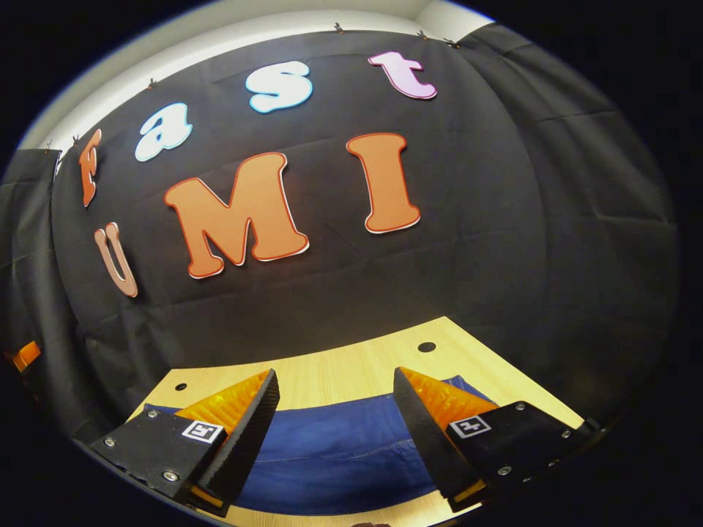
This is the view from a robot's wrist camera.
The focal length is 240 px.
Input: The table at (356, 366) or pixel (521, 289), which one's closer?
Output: the table at (356, 366)
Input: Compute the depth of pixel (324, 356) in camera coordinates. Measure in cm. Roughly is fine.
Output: ~70 cm
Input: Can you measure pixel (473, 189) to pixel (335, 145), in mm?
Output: ~470 mm
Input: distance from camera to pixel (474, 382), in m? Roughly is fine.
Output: ~0.42 m
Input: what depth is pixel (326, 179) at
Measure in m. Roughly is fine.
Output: ~0.61 m
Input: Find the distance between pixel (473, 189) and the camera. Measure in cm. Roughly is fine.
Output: ~68 cm
